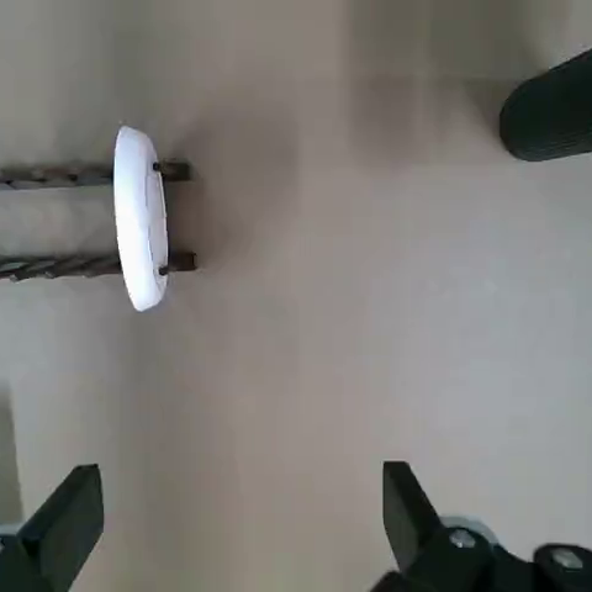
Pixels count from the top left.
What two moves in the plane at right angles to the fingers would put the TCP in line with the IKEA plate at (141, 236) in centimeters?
Left 10.7 cm; up 7.8 cm

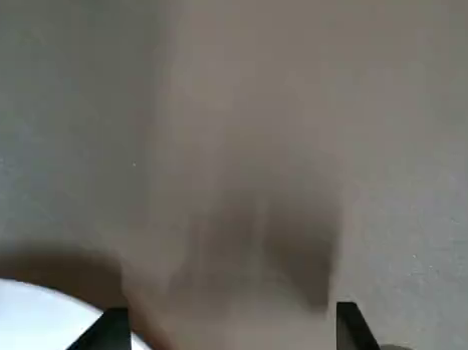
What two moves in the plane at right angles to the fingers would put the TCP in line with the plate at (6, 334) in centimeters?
Left 9.3 cm; down 1.0 cm

